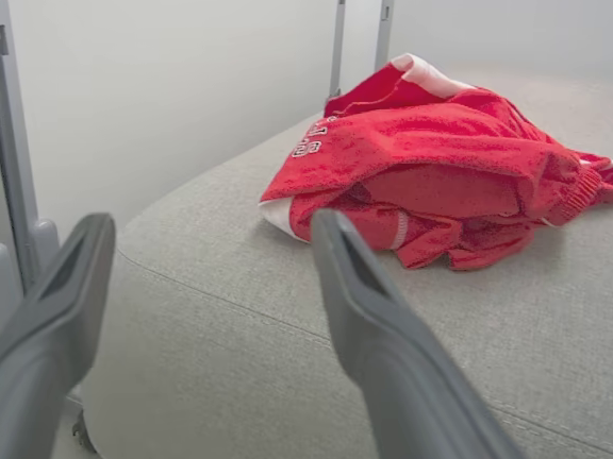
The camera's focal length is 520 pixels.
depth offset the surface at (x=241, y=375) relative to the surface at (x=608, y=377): 2.1 in.
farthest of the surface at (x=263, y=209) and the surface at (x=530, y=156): The surface at (x=263, y=209).
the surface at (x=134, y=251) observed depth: 17.7 in.
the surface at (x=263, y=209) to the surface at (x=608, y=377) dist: 9.7 in.
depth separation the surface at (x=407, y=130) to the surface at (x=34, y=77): 9.5 in.
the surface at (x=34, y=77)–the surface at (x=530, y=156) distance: 22.4 in.
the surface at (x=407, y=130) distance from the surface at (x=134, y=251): 9.9 in.
